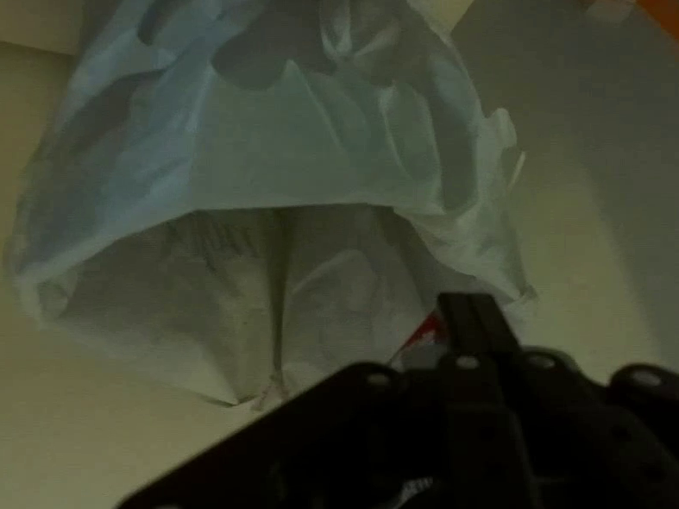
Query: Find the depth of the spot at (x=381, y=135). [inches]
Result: 8.7 in
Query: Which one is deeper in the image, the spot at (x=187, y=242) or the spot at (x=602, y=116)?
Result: The spot at (x=602, y=116)
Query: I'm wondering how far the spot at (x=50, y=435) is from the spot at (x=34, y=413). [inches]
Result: 0.7 in
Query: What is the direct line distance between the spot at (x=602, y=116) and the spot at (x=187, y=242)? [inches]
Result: 18.6 in
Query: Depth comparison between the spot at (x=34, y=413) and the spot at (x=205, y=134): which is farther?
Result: The spot at (x=34, y=413)
